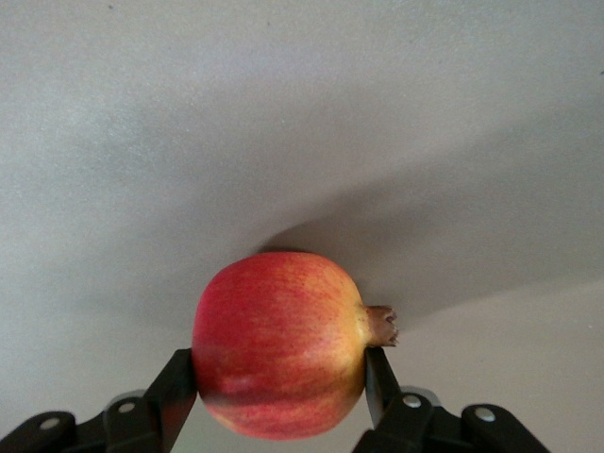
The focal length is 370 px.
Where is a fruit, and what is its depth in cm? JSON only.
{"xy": [284, 327], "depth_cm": 12.5}
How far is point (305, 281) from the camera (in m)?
0.14
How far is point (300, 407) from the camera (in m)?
0.12
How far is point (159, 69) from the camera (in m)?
0.14
